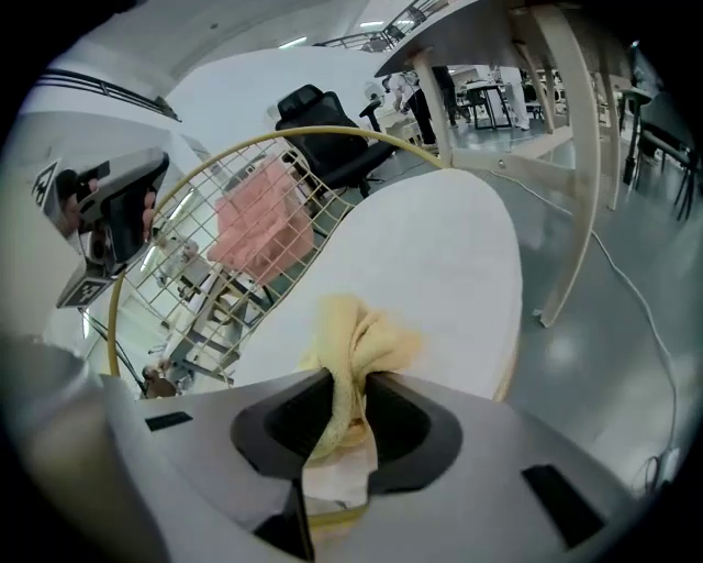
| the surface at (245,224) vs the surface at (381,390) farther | the surface at (245,224) |
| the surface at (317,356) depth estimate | 4.0 inches |
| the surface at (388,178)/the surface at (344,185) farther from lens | the surface at (388,178) |
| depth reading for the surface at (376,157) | 30.2 inches |
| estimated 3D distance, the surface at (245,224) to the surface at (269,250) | 19.1 inches |
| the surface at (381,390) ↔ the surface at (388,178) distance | 87.5 inches |
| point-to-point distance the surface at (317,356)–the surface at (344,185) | 37.1 inches |
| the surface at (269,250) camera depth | 33.0 inches |
